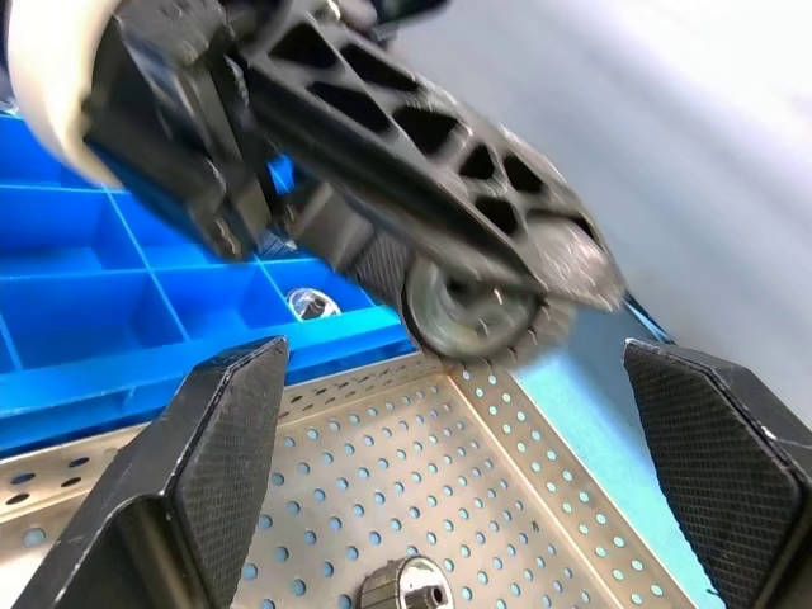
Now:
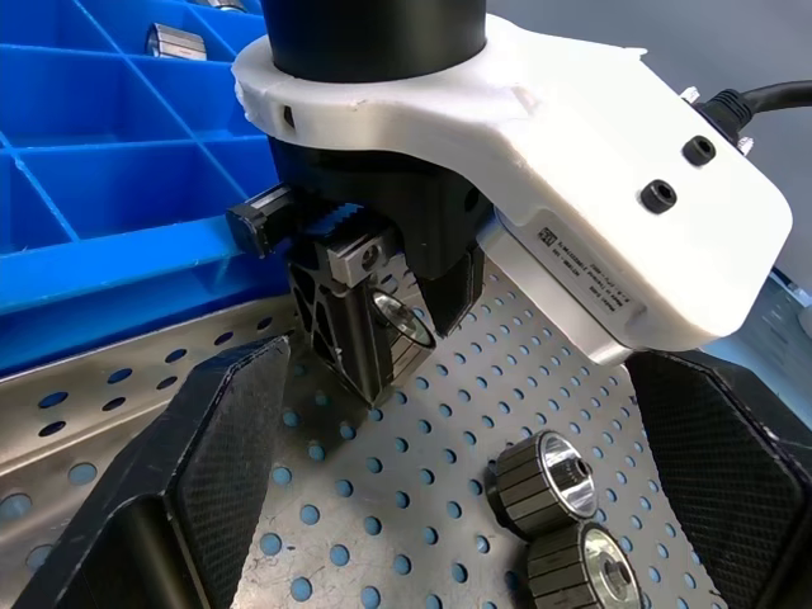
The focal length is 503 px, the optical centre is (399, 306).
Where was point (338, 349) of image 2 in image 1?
hidden
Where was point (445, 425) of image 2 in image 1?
[330, 538]
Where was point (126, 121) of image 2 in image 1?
[101, 242]
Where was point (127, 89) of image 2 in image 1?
[106, 219]
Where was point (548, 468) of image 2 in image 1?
[405, 593]
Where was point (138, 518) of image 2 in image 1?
on the gripper
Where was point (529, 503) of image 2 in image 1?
out of view
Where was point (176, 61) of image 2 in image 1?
hidden
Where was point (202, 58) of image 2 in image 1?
hidden
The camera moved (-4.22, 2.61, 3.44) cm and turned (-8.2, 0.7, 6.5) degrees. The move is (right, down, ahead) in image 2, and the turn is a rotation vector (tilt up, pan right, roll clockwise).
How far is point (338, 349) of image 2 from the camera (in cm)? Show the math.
Match in image 1: hidden, so can't triangulate
Depth by eye ≈ 15.0 cm
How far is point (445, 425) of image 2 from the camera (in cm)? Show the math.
Match in image 1: (330, 538)
Lens distortion: small
Corrected for the turn = (330, 538) rotated by (8.2, -0.7, -6.5) degrees = (349, 462)
Disparity in x = 349 - 445 = -96 px
Pixels from centre = 349 - 399 = -50 px
Depth = (focal length · move right - pixels from centre · move ahead) / disparity = (503 · (-4.22) - (-50) · 3.44) / (-96) = (-2122.66 - (-172)) / (-96) = -1950.66 / (-96) = 20.3 cm
